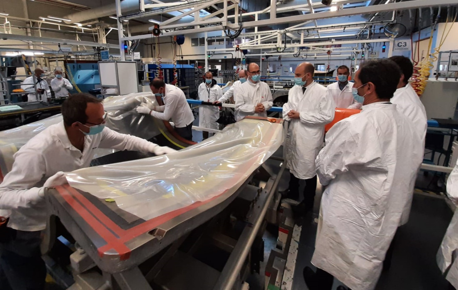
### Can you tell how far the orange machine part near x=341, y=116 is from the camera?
3.388 m

